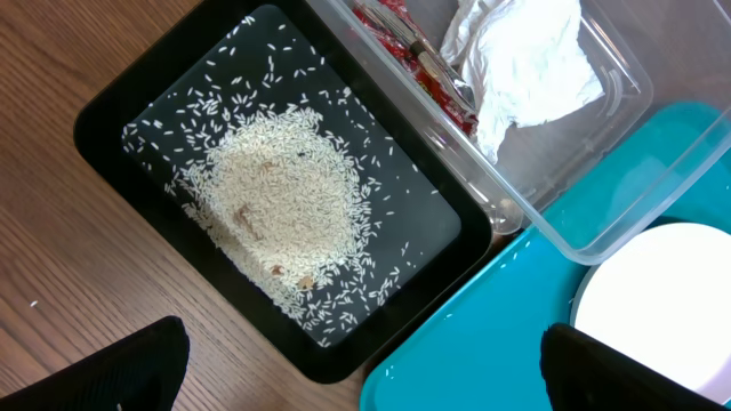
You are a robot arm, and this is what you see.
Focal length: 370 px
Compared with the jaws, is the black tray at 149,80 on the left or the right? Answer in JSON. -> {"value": "left"}
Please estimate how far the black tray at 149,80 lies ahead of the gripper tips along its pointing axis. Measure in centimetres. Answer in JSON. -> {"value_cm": 21.4}
